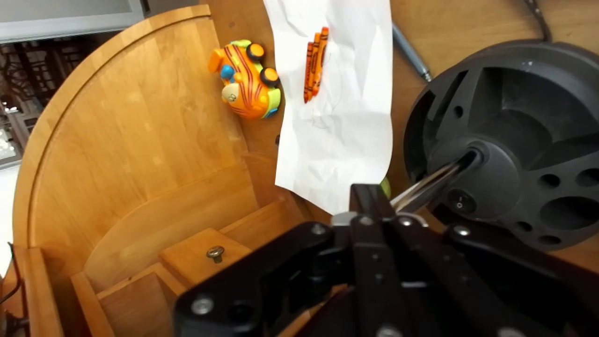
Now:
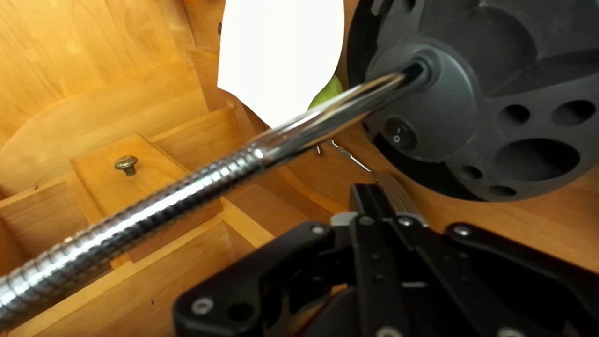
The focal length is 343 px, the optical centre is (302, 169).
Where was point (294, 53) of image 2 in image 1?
[350, 151]
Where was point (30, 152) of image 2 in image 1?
[116, 249]
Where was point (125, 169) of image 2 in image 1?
[215, 257]
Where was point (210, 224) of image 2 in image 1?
hidden
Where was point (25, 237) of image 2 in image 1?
[117, 326]
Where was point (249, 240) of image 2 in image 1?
hidden
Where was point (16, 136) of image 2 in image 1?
[107, 236]
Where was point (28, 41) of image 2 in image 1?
[126, 158]
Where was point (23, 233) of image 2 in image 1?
[115, 322]
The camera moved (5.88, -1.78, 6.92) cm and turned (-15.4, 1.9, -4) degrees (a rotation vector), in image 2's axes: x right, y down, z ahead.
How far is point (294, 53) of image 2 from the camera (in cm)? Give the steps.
Match in image 1: (350, 151)
Lens distortion: small
Corrected for the turn = (350, 151) rotated by (15.4, -1.9, 4) degrees = (345, 58)
Shift in x = 345 - 294 = 51 px
Pixels from centre = 345 - 302 = 43 px
Depth = (focal length · move right - pixels from centre · move ahead) / shift = (343 · 5.88 - 43 · 6.92) / 51 = (2016.84 - 297.56) / 51 = 1719.28 / 51 = 33.7 cm
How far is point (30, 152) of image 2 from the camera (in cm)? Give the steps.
Match in image 1: (116, 249)
Lens distortion: small
Corrected for the turn = (116, 249) rotated by (15.4, -1.9, 4) degrees = (103, 143)
Shift in x = 103 - 30 = 73 px
Pixels from centre = 103 - 302 = -199 px
Depth = (focal length · move right - pixels from centre · move ahead) / shift = (343 · 5.88 - (-199) · 6.92) / 73 = (2016.84 - (-1377.08)) / 73 = 3393.92 / 73 = 46.5 cm
